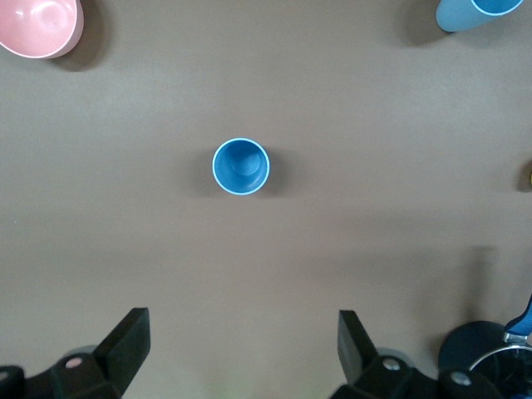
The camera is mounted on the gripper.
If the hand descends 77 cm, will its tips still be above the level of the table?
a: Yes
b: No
b
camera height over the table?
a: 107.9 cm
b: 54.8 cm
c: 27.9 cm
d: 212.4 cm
b
